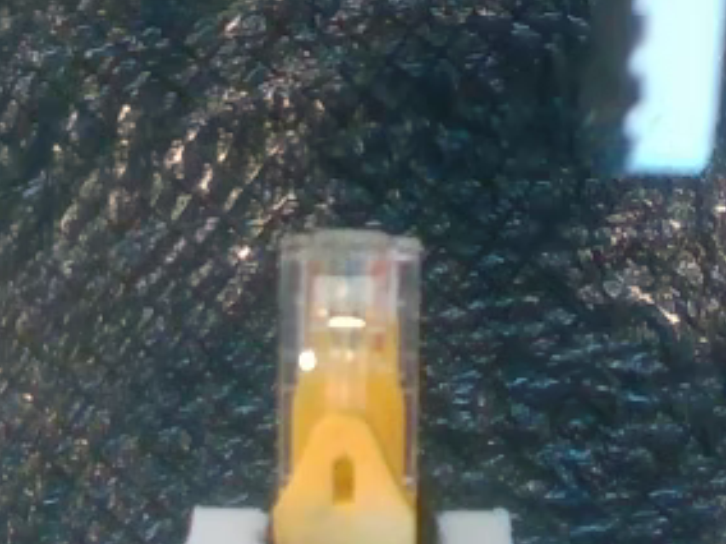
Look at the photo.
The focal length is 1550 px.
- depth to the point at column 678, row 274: 0.360 m
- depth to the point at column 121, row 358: 0.376 m
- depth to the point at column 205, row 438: 0.373 m
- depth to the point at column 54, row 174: 0.379 m
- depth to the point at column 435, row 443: 0.366 m
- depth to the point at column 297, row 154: 0.370 m
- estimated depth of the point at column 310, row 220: 0.370 m
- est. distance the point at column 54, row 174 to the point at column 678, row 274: 0.151 m
